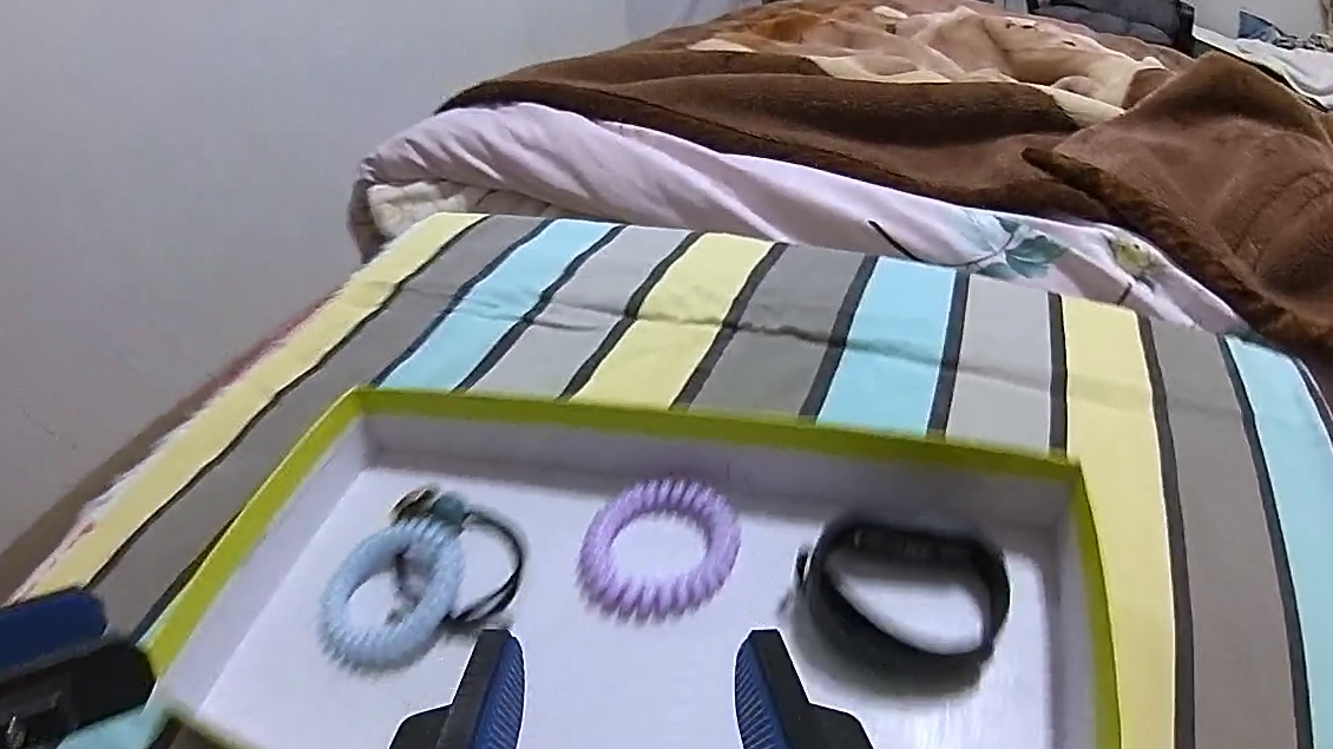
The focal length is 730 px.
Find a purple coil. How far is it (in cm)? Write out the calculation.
Position in the image: (664, 495)
Endpoints: (582, 549), (739, 549)
Apparent span = 739 - 582 = 157 px
Actual span: about 5.1 cm
Distance from the camera = focal length * actual span / apparent span = 730 * 5.1 / 157 = 23.7 cm
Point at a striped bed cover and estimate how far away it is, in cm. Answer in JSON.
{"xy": [559, 304], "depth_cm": 36.7}
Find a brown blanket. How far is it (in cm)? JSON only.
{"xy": [1162, 171], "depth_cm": 43.8}
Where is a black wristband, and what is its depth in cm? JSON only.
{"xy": [920, 550], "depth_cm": 21.1}
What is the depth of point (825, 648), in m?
0.203
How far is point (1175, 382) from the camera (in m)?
0.263
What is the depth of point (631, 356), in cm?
32.5
